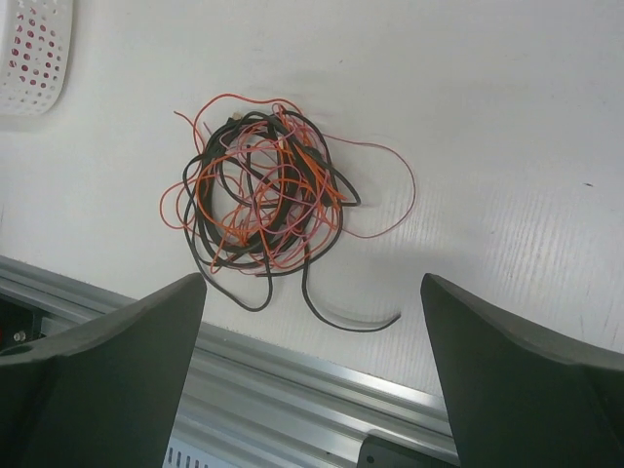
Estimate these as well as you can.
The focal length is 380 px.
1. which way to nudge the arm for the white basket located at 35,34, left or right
left
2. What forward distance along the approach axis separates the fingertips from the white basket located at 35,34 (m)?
0.321 metres
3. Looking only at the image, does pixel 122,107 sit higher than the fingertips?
yes
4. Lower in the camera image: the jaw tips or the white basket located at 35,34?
the jaw tips
